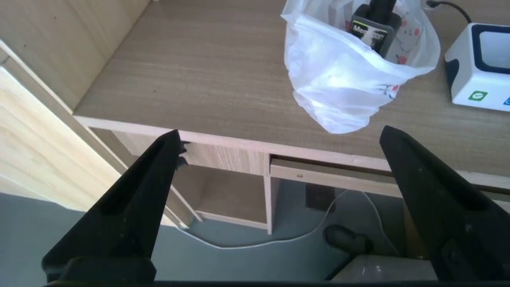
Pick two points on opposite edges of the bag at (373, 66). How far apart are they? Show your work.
Real span ≈ 20.8 cm
Edges: (287, 66), (434, 66)
Span in pixels = 434 - 287 = 147 px
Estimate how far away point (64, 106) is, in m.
0.409
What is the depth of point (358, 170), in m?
0.462
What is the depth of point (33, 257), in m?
1.020
